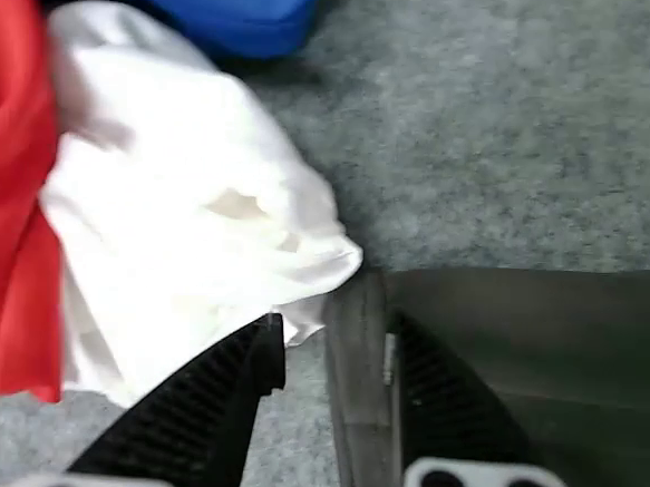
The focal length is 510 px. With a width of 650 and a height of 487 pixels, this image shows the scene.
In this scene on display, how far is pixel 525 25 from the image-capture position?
176mm

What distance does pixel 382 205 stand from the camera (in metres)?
0.186

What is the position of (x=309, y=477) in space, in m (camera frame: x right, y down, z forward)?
(-0.006, 0.095, 0.205)

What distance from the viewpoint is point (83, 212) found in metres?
0.182

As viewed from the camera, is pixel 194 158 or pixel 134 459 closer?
pixel 134 459

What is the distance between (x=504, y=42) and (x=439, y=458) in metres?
0.147

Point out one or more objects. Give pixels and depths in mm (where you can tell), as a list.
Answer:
- soft white shirt (180,205): 171 mm
- bright blue shirt (224,11)

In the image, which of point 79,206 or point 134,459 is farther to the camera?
point 79,206

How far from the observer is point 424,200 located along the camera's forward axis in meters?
0.185

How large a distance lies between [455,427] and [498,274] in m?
0.107

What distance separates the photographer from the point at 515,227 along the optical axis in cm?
18.4

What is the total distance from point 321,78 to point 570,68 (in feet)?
0.277

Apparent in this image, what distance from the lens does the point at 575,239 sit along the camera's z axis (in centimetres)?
18.3

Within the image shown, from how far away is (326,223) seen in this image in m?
0.167

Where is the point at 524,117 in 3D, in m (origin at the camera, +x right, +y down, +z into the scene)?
(0.069, -0.044, 0.179)

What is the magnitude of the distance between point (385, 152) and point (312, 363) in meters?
0.086

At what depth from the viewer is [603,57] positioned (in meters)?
0.175

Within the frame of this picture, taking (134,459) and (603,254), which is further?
(603,254)
